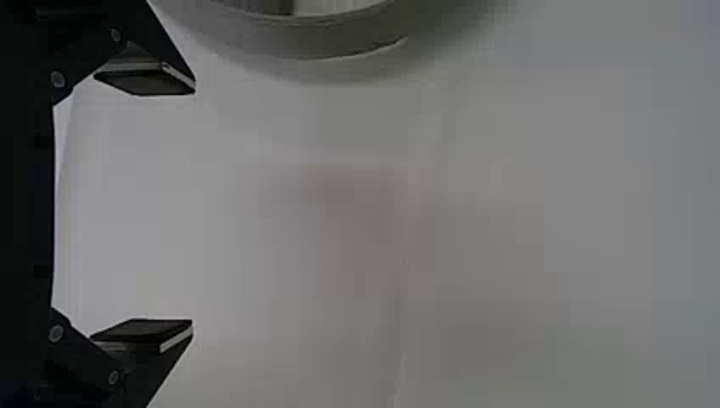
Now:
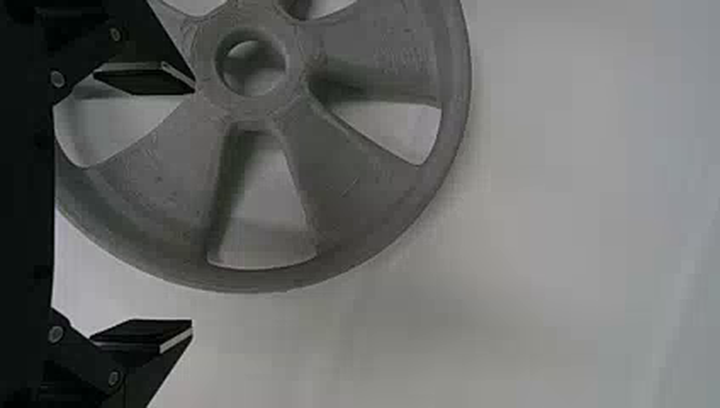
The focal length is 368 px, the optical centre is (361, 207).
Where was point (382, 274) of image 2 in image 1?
[475, 45]
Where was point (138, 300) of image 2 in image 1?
[218, 107]
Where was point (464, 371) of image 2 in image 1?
[591, 145]
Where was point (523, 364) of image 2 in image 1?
[664, 129]
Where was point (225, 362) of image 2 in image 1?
[317, 164]
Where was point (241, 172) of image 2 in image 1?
out of view
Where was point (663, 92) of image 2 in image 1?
out of view
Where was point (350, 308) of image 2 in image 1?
[445, 87]
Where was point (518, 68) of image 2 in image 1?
out of view
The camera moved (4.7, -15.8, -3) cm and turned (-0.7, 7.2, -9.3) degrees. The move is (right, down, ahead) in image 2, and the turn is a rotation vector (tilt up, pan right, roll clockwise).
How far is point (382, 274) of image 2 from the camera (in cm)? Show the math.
Match in image 1: (475, 45)
Lens distortion: small
Corrected for the turn = (475, 45) rotated by (0.7, -7.2, 9.3) degrees = (451, 62)
Shift in y = 62 - 274 = -212 px
Pixels from centre = 62 - 207 = -145 px
Depth = (focal length × move down - pixels from centre × move ahead) / shift = (368 × (-15.8) - (-145) × (-3)) / (-212) = (-5814.4 - 435) / (-212) = -6249.4 / (-212) = 29.5 cm
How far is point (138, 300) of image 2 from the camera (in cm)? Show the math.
Match in image 1: (218, 107)
Lens distortion: small
Corrected for the turn = (218, 107) rotated by (0.7, -7.2, 9.3) degrees = (181, 69)
Shift in y = 69 - 300 = -231 px
Pixels from centre = 69 - 207 = -138 px
Depth = (focal length × move down - pixels from centre × move ahead) / shift = (368 × (-15.8) - (-138) × (-3)) / (-231) = (-5814.4 - 414) / (-231) = -6228.4 / (-231) = 27.0 cm
